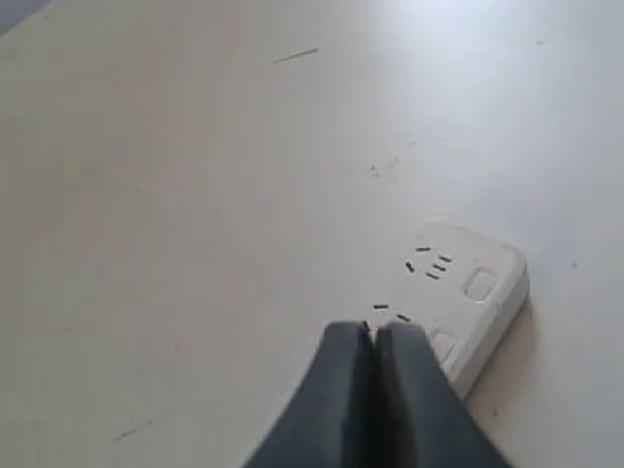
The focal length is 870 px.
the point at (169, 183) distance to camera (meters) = 0.576
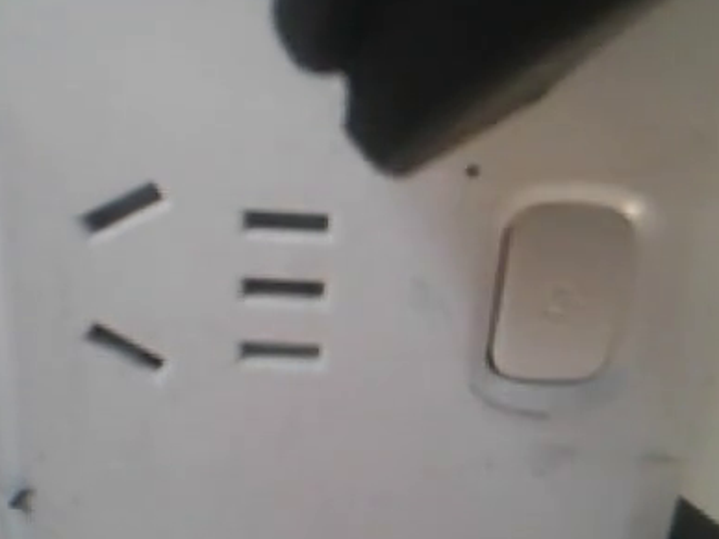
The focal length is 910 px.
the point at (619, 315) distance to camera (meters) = 0.076
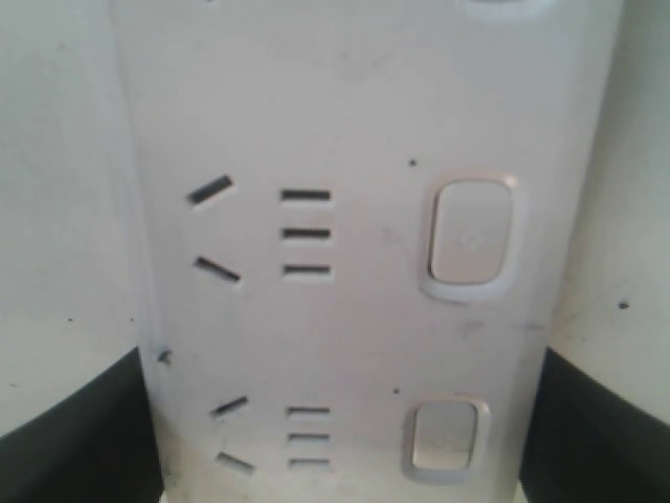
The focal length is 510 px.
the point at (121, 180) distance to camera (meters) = 0.066
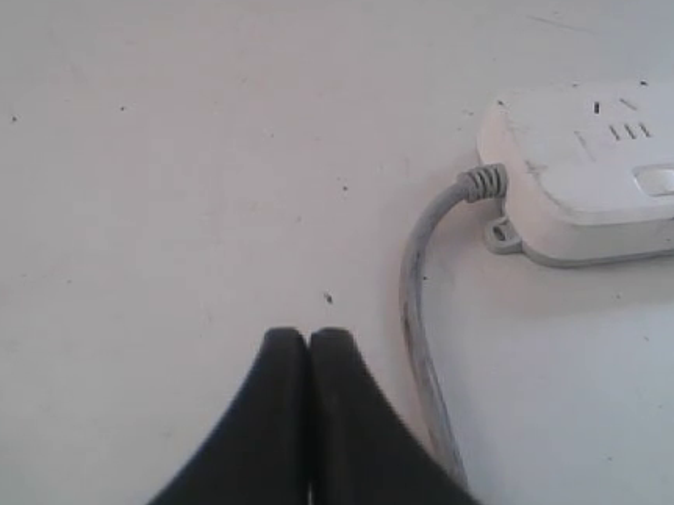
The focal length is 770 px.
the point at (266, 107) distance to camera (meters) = 0.310
